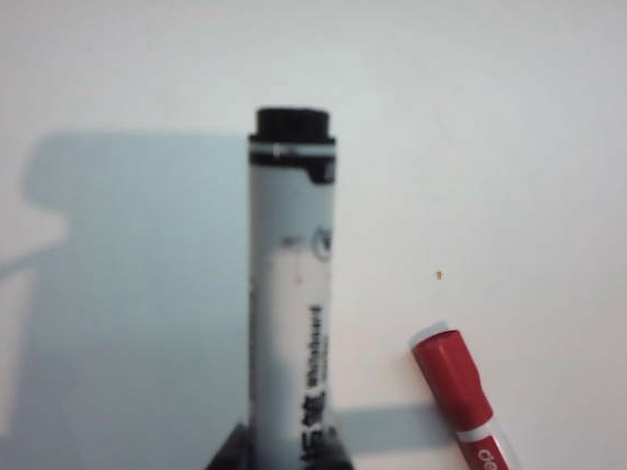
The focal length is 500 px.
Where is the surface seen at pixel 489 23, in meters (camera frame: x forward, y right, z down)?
(0.203, 0.071, -0.085)

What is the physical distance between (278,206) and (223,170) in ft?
0.34

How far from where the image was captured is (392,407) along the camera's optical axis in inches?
6.89

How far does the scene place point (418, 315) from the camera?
181mm

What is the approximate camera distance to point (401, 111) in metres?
0.19

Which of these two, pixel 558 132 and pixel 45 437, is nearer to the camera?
pixel 45 437

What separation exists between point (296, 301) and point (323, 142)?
0.088ft

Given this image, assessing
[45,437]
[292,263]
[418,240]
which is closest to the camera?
[292,263]

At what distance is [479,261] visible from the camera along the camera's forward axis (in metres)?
0.19

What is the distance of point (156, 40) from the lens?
0.18 metres

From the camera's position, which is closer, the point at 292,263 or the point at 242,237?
the point at 292,263

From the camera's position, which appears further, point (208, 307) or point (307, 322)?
point (208, 307)

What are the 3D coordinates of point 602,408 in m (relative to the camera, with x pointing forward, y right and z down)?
(0.186, 0.110, 0.066)

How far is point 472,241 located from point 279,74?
96 mm

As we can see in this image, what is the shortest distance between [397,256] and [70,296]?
4.39 inches

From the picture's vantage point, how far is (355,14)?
195mm

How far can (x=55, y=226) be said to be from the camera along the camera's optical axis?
0.552 feet

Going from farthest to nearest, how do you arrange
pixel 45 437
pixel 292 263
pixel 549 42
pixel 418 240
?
pixel 549 42
pixel 418 240
pixel 45 437
pixel 292 263

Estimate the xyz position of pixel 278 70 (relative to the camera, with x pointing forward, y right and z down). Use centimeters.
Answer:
(18.7, -1.3, -6.1)

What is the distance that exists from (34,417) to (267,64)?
0.14m

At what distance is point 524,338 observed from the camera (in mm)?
186

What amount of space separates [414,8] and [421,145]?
2.19 inches

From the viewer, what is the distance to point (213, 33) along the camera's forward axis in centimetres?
18.6
